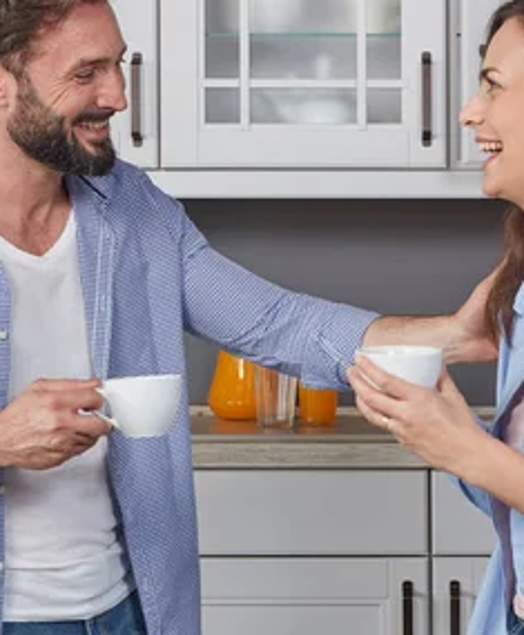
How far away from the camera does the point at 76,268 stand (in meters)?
2.10

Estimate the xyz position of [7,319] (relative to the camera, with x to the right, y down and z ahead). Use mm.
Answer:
(-288, 3, 2013)

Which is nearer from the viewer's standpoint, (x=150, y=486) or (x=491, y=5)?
(x=150, y=486)

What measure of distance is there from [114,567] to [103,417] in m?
0.35

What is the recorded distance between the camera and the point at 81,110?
207 cm

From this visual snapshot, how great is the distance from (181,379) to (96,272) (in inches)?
15.3

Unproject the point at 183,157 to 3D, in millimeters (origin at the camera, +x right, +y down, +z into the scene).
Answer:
(-144, -296, 3286)

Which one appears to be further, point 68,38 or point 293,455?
point 293,455

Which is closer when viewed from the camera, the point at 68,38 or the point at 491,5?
the point at 68,38

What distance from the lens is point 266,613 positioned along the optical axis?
3.11 metres

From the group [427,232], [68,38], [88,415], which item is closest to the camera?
[88,415]

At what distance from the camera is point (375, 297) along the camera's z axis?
366 cm

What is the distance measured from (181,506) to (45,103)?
0.51 meters

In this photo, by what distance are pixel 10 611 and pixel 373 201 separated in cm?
185

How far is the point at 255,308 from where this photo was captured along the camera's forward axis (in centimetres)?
229

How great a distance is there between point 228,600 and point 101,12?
132 cm

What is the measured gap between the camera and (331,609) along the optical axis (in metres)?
3.11

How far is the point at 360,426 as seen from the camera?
3.29 m

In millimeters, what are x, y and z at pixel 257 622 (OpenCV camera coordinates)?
(-8, 538, 3110)

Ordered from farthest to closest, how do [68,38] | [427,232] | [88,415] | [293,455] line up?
[427,232] → [293,455] → [68,38] → [88,415]

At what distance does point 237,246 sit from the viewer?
3.65m

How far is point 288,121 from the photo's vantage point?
3.31 meters

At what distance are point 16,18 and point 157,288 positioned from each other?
37 cm
